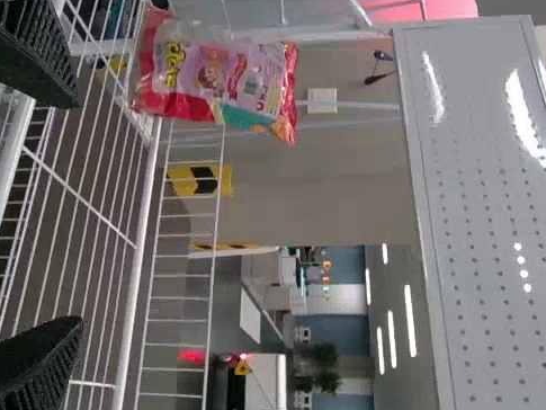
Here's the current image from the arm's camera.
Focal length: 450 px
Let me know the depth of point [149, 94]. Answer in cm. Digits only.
54.6

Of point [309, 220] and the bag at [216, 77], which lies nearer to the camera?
bag at [216, 77]

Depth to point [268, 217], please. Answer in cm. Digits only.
206.9

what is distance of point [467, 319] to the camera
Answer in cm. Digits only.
48.2

